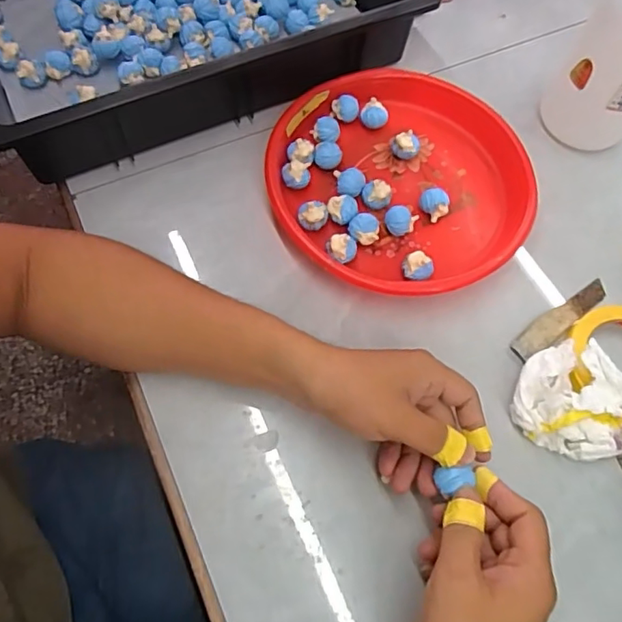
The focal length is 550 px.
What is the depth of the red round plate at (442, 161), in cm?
53.8
